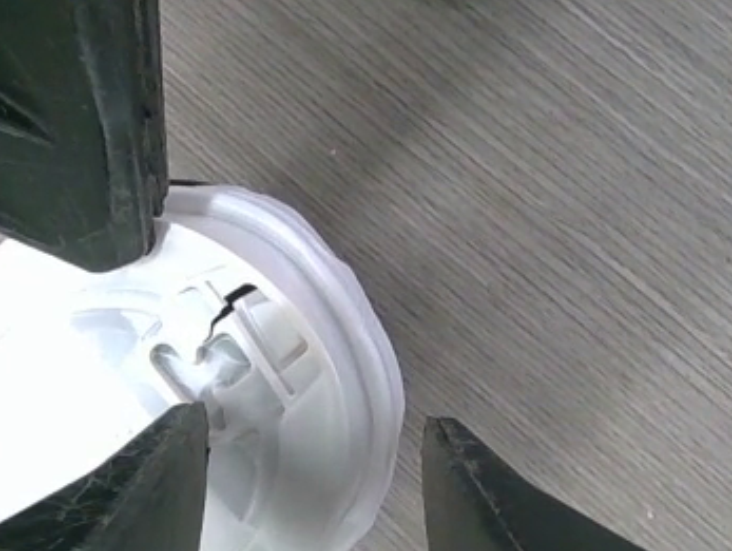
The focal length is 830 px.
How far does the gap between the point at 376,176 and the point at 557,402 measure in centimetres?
8.9

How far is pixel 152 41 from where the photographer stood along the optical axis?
0.11m

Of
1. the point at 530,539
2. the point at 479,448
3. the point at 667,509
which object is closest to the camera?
the point at 530,539

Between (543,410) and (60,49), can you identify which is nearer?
(60,49)

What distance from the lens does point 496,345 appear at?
0.25 meters

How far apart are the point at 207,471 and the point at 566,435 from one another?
5.39 inches

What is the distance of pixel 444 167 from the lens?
0.851 ft

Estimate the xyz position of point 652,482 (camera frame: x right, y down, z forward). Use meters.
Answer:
(0.085, 0.062, 0.246)

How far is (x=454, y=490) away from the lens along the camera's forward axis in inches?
4.43

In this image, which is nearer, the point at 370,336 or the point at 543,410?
the point at 370,336

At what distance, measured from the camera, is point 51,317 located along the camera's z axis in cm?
14.4

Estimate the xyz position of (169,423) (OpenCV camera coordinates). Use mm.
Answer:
(-33, 24, 134)

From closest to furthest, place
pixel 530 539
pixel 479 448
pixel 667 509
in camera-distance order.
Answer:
pixel 530 539, pixel 479 448, pixel 667 509

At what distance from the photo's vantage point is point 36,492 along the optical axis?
144mm

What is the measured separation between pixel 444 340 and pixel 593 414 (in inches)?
1.96

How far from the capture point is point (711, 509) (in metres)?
0.24

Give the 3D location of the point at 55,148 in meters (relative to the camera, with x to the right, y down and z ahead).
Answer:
(-0.041, -0.017, 0.110)

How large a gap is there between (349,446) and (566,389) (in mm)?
130

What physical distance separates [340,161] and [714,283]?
11.8 centimetres

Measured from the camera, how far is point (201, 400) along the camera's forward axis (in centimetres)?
14.2

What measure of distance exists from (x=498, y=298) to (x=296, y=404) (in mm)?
128

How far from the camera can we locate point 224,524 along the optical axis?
144 mm

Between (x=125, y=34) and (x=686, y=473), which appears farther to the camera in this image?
(x=686, y=473)
